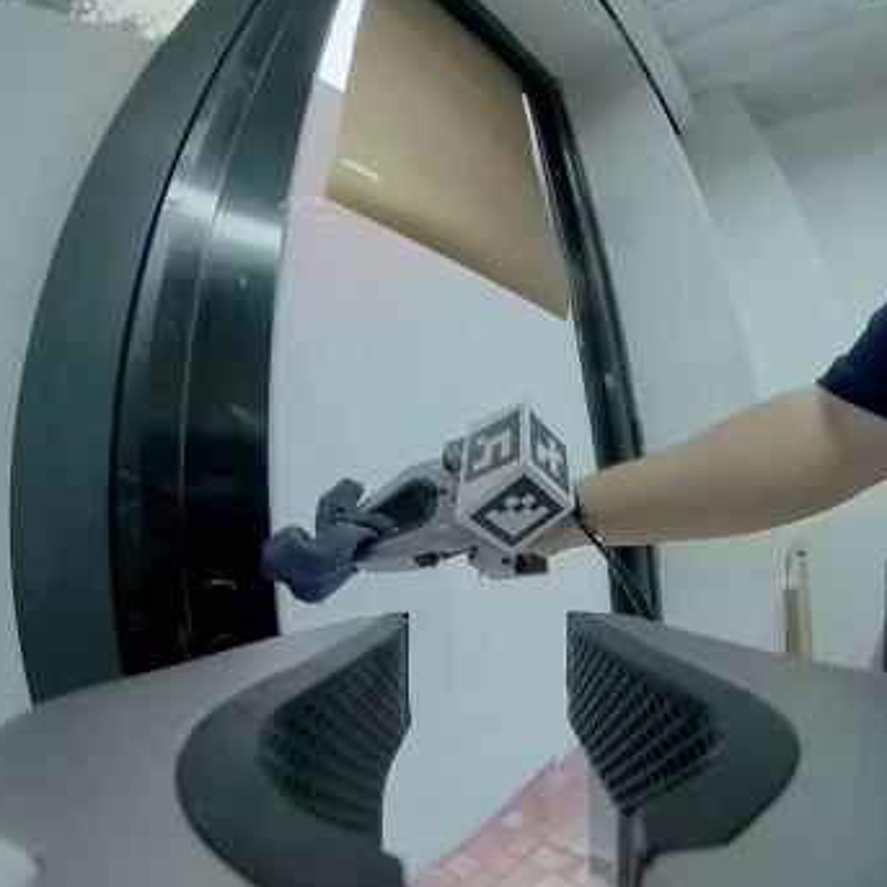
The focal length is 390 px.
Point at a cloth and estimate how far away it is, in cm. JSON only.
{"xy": [321, 562], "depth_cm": 27.9}
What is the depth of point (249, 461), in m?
0.30
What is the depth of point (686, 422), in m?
0.82
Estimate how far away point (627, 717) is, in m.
0.08
